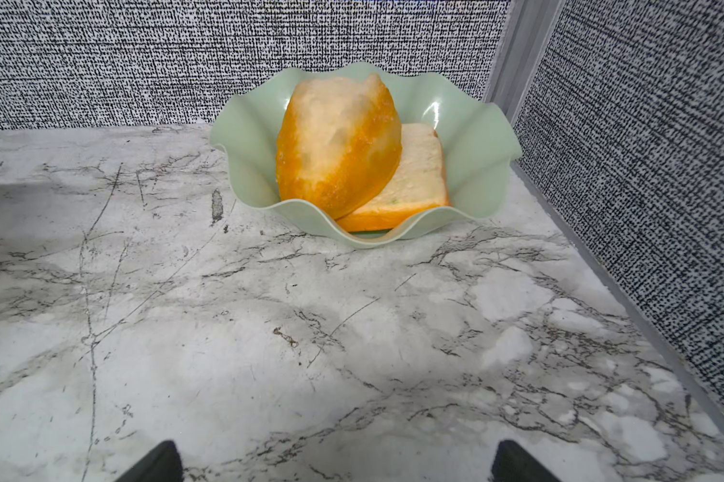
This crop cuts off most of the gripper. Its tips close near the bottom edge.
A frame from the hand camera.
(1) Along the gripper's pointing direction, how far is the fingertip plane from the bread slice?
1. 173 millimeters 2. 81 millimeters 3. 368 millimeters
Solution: 1. 173 millimeters
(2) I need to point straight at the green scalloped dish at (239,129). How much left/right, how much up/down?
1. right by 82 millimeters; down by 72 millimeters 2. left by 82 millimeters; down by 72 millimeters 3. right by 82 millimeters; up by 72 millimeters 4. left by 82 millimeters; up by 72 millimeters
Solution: 4. left by 82 millimeters; up by 72 millimeters
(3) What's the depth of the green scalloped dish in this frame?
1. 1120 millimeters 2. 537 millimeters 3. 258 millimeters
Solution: 3. 258 millimeters
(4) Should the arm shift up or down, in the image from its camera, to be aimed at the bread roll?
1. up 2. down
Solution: 1. up
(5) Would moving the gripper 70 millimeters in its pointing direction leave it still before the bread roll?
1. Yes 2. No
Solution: 1. Yes
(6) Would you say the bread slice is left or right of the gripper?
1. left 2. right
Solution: 2. right
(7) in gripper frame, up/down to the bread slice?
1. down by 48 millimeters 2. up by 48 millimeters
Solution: 2. up by 48 millimeters
